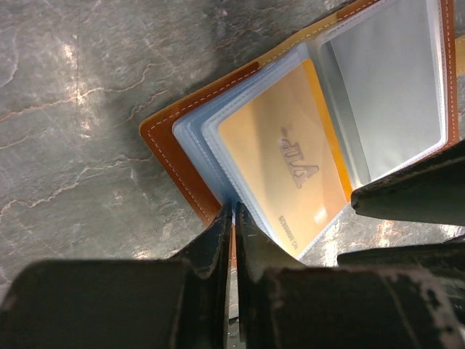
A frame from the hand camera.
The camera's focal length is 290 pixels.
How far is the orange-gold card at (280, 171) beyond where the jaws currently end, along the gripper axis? 1.2 cm.
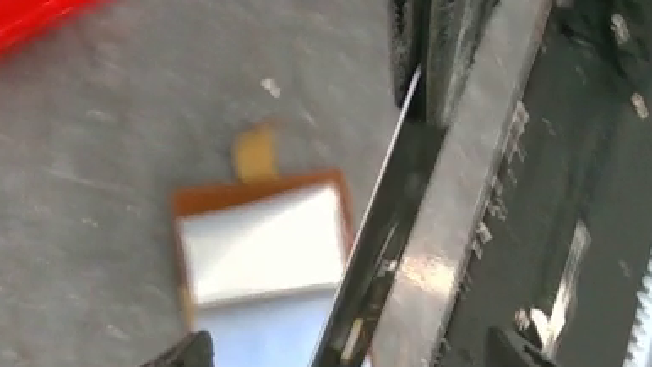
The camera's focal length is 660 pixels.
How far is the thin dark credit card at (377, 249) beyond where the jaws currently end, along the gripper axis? 2.0 cm.
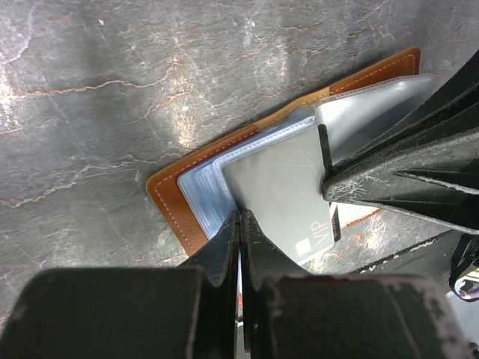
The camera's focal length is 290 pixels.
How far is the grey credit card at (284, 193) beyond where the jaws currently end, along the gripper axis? 1.3 cm.
